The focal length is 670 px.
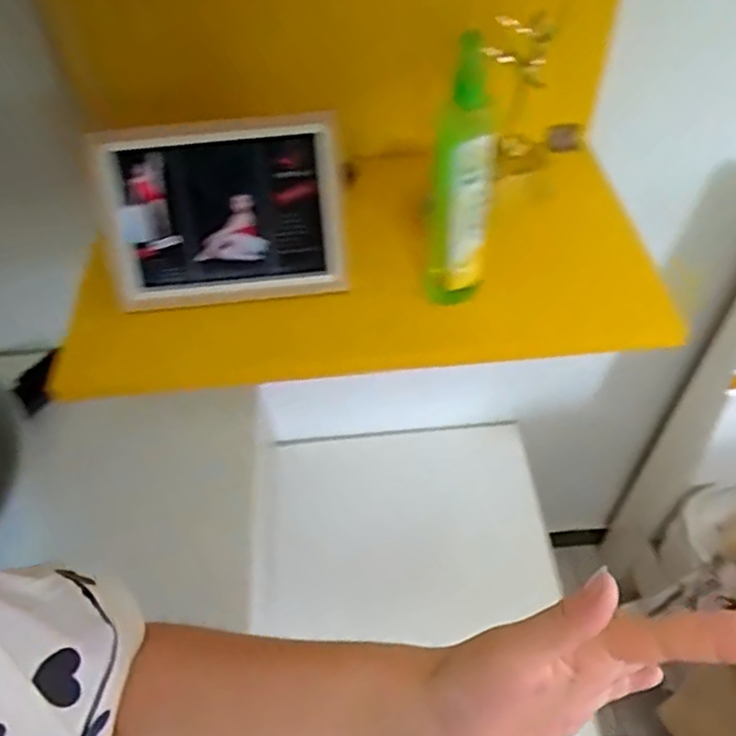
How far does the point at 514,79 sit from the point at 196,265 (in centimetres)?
30.1

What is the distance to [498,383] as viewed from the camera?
1.01 metres

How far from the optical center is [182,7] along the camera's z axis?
0.38m

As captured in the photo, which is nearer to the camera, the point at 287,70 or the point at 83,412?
the point at 287,70

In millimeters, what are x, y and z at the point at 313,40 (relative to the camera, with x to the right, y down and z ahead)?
(-43, -256, 523)

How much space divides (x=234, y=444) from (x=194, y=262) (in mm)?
286

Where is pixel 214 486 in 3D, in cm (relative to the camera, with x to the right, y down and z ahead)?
(-18.0, 13.9, 78.3)

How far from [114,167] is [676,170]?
0.59 metres

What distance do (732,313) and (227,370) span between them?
2.235 ft

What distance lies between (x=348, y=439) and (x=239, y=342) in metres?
0.57

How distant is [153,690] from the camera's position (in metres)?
0.35

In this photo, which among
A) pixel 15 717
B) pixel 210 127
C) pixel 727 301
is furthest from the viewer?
pixel 727 301

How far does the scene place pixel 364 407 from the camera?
1.01 m

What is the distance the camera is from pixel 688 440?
3.421 feet

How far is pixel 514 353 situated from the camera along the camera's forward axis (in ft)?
1.71

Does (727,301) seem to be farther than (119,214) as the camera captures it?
Yes

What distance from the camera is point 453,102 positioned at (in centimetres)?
44.5

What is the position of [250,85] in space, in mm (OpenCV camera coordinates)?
(-98, -235, 557)

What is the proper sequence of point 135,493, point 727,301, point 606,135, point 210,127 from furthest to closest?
1. point 727,301
2. point 135,493
3. point 606,135
4. point 210,127

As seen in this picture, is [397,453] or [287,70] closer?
[287,70]

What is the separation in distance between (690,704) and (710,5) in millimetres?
869

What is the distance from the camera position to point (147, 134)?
0.46 m

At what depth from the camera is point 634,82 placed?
65.8 centimetres
